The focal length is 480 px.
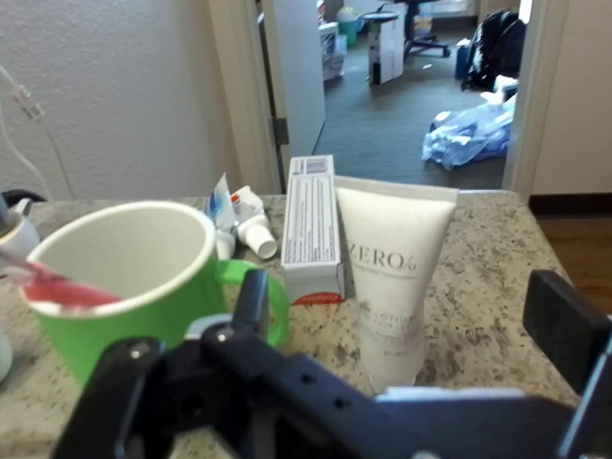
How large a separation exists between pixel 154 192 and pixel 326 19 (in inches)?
105.41

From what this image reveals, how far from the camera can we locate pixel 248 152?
1.601m

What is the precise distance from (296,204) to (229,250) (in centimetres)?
5.3

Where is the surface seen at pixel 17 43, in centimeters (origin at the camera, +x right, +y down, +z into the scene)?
(-38.6, -24.9, 64.0)

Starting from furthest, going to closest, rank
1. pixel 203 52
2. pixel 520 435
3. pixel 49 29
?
1. pixel 203 52
2. pixel 49 29
3. pixel 520 435

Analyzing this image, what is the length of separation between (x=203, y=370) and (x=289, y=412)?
32 mm

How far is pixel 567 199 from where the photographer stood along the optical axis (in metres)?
1.673

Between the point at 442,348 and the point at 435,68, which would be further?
the point at 435,68

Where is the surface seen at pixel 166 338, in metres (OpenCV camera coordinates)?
(-0.052, 0.041, 0.179)

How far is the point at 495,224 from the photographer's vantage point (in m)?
0.331

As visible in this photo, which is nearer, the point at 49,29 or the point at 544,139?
the point at 49,29

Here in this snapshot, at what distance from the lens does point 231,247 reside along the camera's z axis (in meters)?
0.317

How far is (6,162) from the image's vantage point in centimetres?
54.9

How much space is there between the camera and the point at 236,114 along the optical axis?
5.012 ft

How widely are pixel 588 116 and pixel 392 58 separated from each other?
164.9cm

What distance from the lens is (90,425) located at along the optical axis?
0.277 ft

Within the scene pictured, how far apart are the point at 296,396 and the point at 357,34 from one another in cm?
367.6

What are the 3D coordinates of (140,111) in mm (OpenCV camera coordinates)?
(-336, -239, 971)

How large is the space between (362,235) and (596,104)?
1.540 meters

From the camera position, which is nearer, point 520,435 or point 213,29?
point 520,435

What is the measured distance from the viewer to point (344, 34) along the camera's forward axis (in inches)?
126.73

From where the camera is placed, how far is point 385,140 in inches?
92.28

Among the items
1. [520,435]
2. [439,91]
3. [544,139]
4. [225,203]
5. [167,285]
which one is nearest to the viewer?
[520,435]
